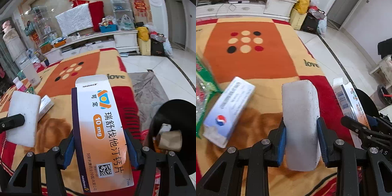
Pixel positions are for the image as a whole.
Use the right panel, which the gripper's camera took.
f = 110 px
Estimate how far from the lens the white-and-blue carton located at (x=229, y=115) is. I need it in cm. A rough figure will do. 15 cm.
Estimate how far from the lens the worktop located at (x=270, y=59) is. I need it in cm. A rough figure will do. 29 cm.
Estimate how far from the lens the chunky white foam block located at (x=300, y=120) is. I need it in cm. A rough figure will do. 9 cm.
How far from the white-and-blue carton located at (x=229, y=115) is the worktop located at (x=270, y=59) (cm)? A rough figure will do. 19 cm.
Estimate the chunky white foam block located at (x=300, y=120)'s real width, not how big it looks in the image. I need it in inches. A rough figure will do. 1 in.
